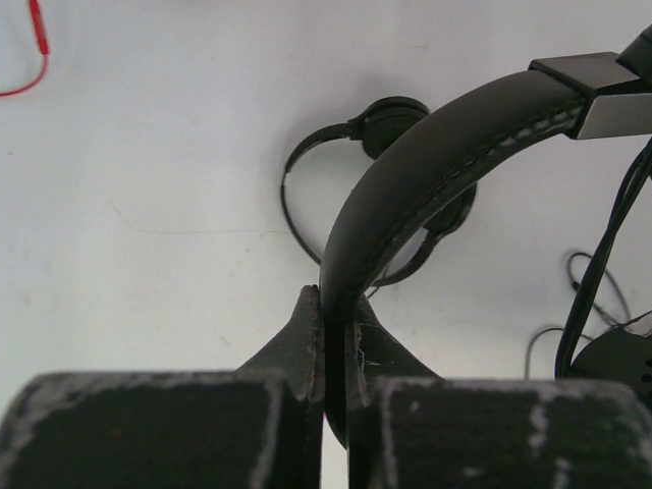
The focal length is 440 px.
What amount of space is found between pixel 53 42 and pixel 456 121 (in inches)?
17.80

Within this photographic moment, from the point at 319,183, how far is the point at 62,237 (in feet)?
0.774

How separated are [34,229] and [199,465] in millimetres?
438

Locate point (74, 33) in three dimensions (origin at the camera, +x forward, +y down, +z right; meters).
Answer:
(0.417, -0.198, -0.235)

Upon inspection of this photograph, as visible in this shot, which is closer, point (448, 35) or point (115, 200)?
point (115, 200)

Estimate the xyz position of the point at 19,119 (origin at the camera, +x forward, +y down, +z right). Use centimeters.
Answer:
(40.1, -11.2, -27.4)

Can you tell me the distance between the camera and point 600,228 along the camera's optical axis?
0.481m

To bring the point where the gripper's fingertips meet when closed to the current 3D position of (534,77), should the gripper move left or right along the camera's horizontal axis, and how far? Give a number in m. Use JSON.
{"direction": "right", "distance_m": 0.043}

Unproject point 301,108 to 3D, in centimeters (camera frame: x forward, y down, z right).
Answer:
(44.3, -13.7, -2.5)

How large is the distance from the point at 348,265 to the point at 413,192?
0.075ft

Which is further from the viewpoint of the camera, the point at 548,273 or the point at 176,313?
the point at 548,273

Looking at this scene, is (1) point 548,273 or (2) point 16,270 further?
(1) point 548,273

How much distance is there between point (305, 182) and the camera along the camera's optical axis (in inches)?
17.06

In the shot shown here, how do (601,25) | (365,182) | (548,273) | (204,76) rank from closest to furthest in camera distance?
(365,182)
(204,76)
(548,273)
(601,25)

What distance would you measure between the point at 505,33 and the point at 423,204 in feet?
1.635

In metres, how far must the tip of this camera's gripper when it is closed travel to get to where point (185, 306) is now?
0.288

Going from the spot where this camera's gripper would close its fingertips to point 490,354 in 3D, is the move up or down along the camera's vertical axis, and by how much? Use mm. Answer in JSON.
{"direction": "down", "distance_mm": 95}

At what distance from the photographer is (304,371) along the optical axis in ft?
0.259

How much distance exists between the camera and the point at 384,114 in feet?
1.275

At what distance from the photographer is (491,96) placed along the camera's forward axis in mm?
97

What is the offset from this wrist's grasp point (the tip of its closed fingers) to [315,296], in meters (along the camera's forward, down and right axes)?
(-0.019, -0.002, -0.007)

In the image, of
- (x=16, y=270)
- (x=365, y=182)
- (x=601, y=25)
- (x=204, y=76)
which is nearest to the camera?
(x=365, y=182)

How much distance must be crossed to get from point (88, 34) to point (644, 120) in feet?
1.546

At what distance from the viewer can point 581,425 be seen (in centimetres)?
3.1

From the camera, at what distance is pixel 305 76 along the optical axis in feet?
1.468

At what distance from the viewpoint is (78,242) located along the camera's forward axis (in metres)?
0.396

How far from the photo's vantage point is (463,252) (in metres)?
0.451
